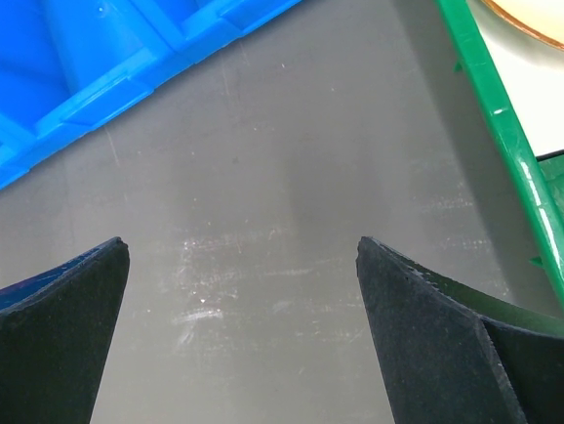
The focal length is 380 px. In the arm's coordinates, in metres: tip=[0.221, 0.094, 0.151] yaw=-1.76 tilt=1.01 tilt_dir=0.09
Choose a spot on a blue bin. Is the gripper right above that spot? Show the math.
Blue bin: pixel (55, 42)
Going straight down, the gripper lands at: (320, 234)
Gap right in the image ~ -0.261 m
Gap up in the image ~ 0.184 m
Image right, in the arm's axes = (cos(yaw), sin(yaw)) = (cos(-1.76), sin(-1.76)) = (-0.188, -0.982)
Image up, in the arm's axes = (-sin(yaw), cos(yaw)) = (0.982, -0.188)
Move = gap right * image right + gap up * image up = -0.261 * (-0.188, -0.982) + 0.184 * (0.982, -0.188) = (0.230, 0.222) m
New position = tip + move = (0.221, 0.094) + (0.230, 0.222) = (0.451, 0.316) m
Distance to move = sqrt(0.230**2 + 0.222**2) = 0.320 m
Lined up (within 0.02 m)? 0.320 >= 0.02, so no
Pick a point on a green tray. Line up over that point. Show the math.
Green tray: pixel (539, 180)
Going straight down, the gripper lands at: (320, 234)
Gap right in the image ~ 0.119 m
Gap up in the image ~ 0.030 m
Image right, in the arm's axes = (cos(yaw), sin(yaw)) = (cos(-1.76), sin(-1.76)) = (-0.188, -0.982)
Image up, in the arm's axes = (-sin(yaw), cos(yaw)) = (0.982, -0.188)
Move = gap right * image right + gap up * image up = 0.119 * (-0.188, -0.982) + 0.030 * (0.982, -0.188) = (0.007, -0.122) m
New position = tip + move = (0.221, 0.094) + (0.007, -0.122) = (0.228, -0.028) m
Distance to move = sqrt(0.007**2 + (-0.122)**2) = 0.122 m
Already lined up (within 0.02 m)? 0.122 >= 0.02, so no
